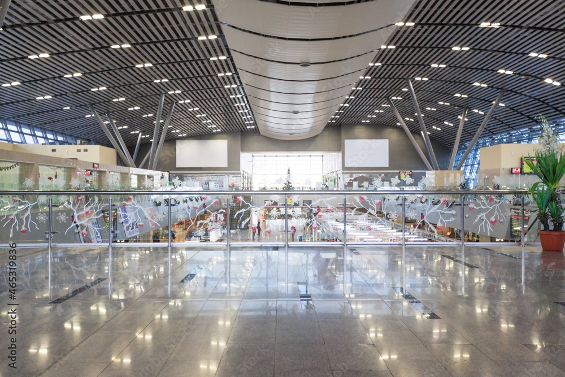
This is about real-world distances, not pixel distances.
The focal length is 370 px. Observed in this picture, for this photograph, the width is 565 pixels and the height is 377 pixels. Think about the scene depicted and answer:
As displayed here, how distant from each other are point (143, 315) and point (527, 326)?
3118 mm

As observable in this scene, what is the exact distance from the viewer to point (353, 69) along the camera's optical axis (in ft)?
57.5

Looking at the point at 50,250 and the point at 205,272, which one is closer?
the point at 205,272

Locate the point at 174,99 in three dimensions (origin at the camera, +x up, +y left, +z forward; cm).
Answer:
(578, 696, 2419)

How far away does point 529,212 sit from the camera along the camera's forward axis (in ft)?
22.6

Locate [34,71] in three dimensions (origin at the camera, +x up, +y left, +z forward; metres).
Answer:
(5.02, 10.66, 16.05)

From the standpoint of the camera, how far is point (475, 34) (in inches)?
570

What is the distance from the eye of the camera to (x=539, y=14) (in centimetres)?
1241

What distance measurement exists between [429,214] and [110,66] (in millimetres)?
15638

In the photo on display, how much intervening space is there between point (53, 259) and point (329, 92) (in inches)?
714

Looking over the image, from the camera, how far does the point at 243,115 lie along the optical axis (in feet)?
104

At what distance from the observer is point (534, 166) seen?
6.82 m

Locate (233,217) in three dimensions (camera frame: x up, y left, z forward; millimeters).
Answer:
(-480, 814, 6227)

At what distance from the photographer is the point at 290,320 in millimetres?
3068

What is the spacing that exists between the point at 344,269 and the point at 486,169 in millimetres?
21735

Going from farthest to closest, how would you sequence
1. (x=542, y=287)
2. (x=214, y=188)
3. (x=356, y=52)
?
(x=356, y=52) → (x=214, y=188) → (x=542, y=287)

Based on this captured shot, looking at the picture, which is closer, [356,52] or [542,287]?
[542,287]

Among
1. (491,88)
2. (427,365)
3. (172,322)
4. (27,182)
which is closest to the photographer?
(427,365)

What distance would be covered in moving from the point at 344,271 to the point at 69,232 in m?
4.67

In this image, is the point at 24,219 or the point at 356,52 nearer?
the point at 24,219

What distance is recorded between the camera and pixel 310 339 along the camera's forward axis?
8.80 ft

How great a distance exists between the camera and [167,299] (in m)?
3.62

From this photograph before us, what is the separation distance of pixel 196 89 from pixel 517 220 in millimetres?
19457
